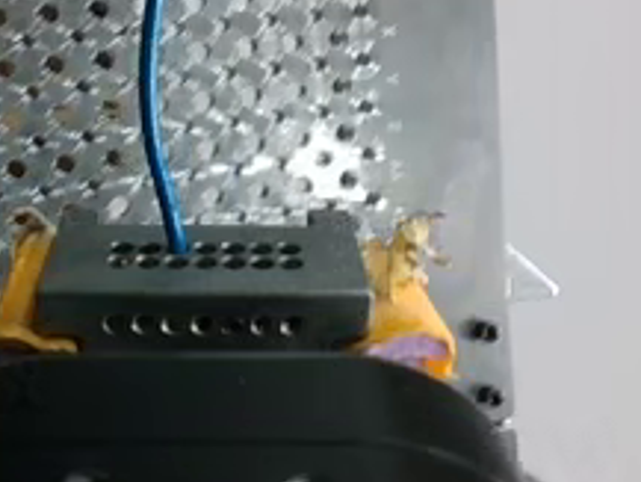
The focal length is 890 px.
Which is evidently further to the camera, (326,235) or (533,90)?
(533,90)

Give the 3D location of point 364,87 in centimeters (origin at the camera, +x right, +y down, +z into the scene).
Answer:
(1.9, -6.5, 38.3)

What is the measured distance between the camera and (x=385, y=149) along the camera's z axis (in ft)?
1.277

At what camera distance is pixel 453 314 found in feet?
1.343

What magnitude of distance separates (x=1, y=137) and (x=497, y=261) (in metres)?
0.222

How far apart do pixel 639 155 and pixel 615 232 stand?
37 millimetres

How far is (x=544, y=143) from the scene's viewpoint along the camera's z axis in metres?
0.426

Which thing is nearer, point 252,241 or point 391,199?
point 252,241

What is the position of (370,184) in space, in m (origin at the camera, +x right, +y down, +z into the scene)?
(0.021, -0.024, 0.390)

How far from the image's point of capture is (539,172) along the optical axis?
42.7cm

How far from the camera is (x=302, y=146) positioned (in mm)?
378

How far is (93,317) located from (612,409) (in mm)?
403

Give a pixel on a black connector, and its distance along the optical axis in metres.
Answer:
(199, 306), 0.116 metres

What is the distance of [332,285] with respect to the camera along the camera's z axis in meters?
0.119

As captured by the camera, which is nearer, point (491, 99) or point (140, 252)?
point (140, 252)

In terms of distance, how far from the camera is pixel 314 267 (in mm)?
122

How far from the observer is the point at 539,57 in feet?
1.369

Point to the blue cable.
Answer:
(152, 36)

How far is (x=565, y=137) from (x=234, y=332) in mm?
338
